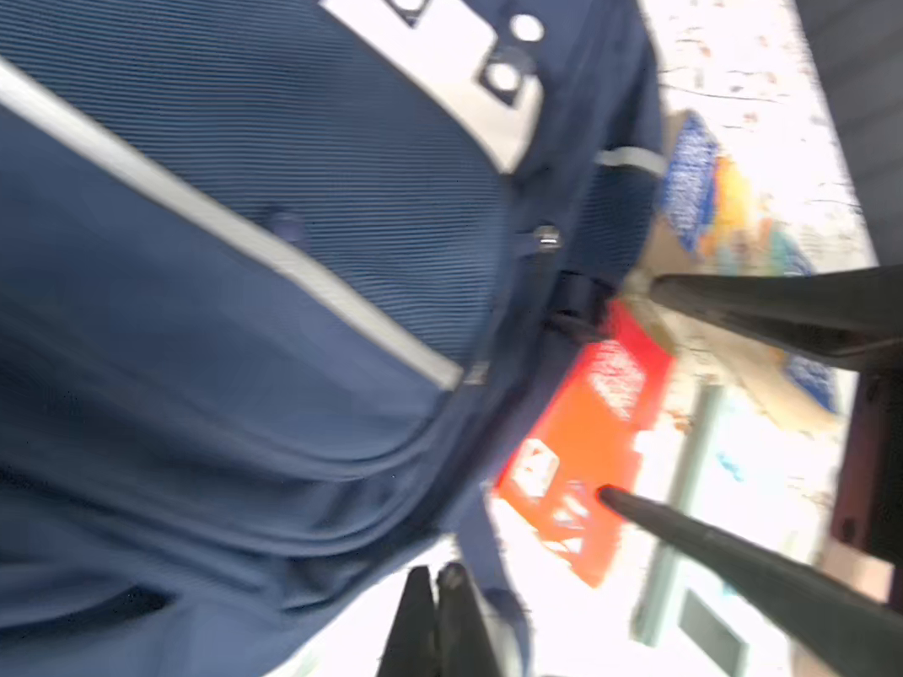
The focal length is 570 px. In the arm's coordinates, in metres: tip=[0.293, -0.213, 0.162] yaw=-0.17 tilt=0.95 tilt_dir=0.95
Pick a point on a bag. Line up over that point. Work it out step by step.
Bag: pixel (143, 91)
Going straight down, the gripper lands at: (260, 555)
Error right in the image: about -0.053 m
Error up in the image: about 0.135 m
Image right, in the arm's axes = (cos(yaw), sin(yaw)) = (cos(-0.17), sin(-0.17)) = (0.986, -0.169)
Image up, in the arm's axes = (-sin(yaw), cos(yaw)) = (0.169, 0.986)
Move = error right * image right + error up * image up = -0.053 * (0.986, -0.169) + 0.135 * (0.169, 0.986) = (-0.029, 0.142) m
Target = tip + move = (0.293, -0.213) + (-0.029, 0.142) = (0.264, -0.071) m
Length of the move = sqrt((-0.029)^2 + 0.142^2) = 0.145 m
Lined up before the move (within 0.02 m)? 0.145 >= 0.02, so no
